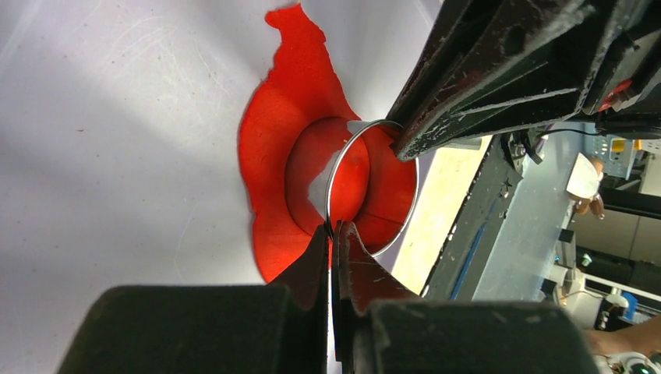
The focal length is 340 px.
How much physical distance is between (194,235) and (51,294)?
0.154ft

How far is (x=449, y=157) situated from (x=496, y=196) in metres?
0.136

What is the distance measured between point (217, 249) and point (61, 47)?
87 mm

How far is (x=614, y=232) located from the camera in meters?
4.060

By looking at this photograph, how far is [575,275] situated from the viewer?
89.9cm

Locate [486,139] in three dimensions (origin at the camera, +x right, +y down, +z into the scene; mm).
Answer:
(156, -49, 346)

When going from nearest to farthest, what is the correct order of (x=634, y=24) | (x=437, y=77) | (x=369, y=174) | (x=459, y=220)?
1. (x=634, y=24)
2. (x=437, y=77)
3. (x=369, y=174)
4. (x=459, y=220)

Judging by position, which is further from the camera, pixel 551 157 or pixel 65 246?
pixel 551 157

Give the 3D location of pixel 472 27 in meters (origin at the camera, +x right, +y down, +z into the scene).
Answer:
(0.050, -0.058, 0.123)

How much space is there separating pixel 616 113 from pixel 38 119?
445 mm

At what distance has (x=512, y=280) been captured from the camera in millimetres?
523

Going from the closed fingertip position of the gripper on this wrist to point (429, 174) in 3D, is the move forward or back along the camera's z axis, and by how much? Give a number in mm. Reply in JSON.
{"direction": "forward", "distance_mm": 123}

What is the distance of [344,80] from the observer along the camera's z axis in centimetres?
17.9

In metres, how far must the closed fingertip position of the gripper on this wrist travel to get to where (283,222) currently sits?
0.031

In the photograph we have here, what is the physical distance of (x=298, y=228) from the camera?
0.566 ft

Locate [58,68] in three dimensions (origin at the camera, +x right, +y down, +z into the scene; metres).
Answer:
(-0.080, -0.034, 0.096)

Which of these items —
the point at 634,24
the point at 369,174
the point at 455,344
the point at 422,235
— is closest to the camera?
the point at 455,344

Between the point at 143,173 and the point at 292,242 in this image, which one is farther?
the point at 292,242

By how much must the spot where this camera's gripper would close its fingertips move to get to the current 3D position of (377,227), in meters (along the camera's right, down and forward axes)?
(0.023, 0.003, 0.041)

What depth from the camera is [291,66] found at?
0.498 ft

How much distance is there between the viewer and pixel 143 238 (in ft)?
0.399

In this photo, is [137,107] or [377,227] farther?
[377,227]

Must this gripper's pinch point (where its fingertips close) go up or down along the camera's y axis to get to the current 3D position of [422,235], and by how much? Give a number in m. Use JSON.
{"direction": "down", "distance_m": 0.022}

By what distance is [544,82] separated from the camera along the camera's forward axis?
0.131 m

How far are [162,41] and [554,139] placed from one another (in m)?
0.607

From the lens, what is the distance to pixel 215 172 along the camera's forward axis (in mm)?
137

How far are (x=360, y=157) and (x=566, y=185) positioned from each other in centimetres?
67.7
